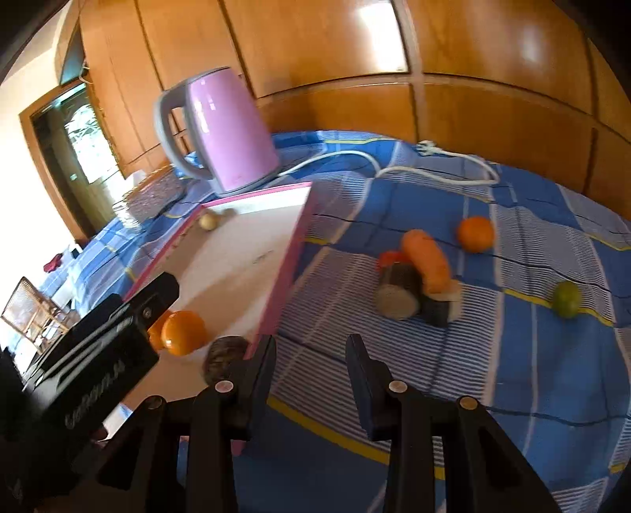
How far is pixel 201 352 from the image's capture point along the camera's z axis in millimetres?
180

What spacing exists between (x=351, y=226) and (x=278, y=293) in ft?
0.419

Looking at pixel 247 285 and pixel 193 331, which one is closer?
pixel 193 331

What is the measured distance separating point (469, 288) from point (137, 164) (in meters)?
1.462

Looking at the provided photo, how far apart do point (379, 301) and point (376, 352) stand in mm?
37

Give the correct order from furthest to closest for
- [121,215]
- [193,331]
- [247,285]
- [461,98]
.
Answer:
[121,215]
[461,98]
[247,285]
[193,331]

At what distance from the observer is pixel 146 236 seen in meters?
0.404

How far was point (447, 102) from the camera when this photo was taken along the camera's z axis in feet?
0.988

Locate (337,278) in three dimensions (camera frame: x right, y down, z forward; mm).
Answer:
(24, 3, 214)

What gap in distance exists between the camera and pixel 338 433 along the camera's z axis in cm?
12.1

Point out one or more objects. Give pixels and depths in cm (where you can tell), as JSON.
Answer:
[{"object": "carrot", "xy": [428, 259], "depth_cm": 16.0}, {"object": "blue checked cloth", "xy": [552, 375]}]

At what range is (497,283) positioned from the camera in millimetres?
169

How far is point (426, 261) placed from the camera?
6.26 inches

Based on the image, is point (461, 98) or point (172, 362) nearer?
point (172, 362)

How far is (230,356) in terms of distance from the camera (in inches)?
5.70

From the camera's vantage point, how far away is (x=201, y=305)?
0.222m

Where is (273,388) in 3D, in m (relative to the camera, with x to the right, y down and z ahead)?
(-0.025, 0.077, 0.150)

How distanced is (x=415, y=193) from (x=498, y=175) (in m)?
0.177
